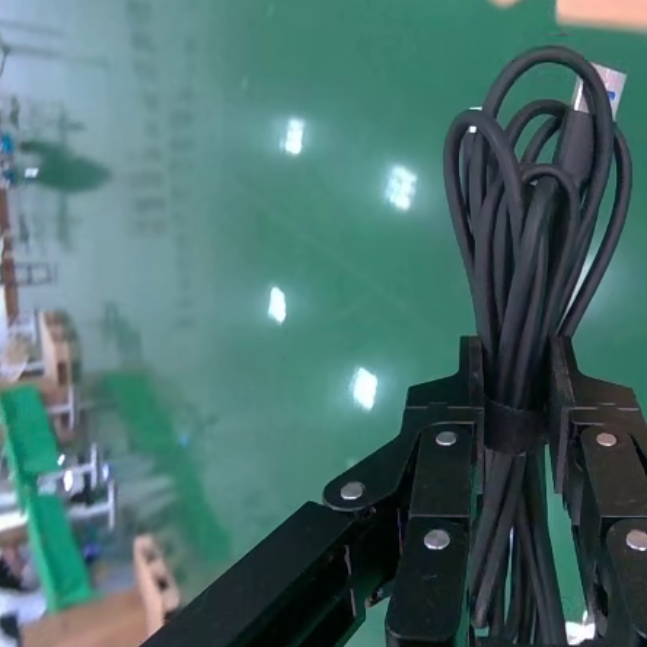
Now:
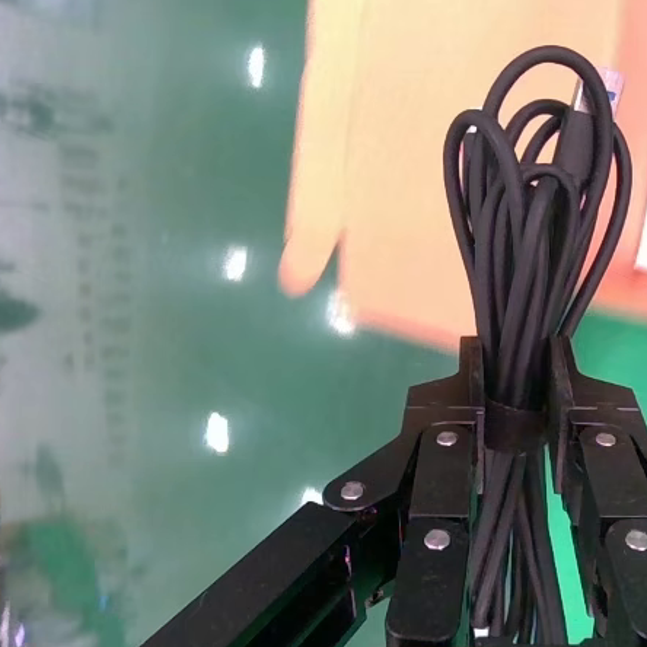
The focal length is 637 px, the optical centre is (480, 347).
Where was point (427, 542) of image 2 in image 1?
on the gripper
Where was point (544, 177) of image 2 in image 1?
moved
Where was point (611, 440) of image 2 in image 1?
on the gripper
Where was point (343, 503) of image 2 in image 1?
on the gripper
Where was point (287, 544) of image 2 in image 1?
on the gripper
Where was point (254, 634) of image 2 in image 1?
on the gripper
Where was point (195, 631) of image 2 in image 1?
on the gripper
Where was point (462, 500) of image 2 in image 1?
on the gripper
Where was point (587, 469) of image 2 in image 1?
on the gripper
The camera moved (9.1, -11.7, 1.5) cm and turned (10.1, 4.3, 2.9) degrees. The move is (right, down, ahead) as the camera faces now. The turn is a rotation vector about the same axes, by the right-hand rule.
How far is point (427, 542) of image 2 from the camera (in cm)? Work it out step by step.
In image 1: it moves with the camera, so can't triangulate
Depth by eye ~ 9.4 cm
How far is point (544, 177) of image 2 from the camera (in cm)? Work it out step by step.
In image 1: it moved, so can't triangulate
Depth by eye ~ 14.9 cm
